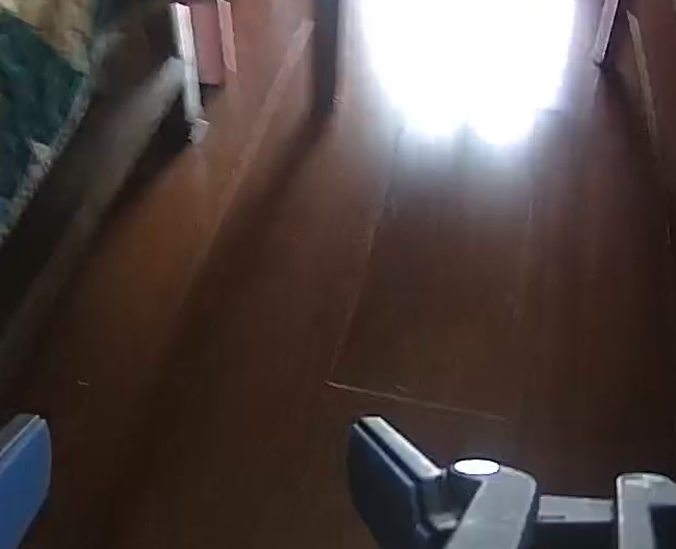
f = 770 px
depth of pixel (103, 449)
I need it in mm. 565 millimetres
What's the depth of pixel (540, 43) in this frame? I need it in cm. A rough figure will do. 92 centimetres
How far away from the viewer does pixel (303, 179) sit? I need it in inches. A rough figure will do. 30 inches
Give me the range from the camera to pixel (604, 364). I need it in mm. 621 millimetres
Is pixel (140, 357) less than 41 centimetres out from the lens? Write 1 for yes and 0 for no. 0
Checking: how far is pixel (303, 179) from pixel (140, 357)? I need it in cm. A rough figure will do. 25 centimetres
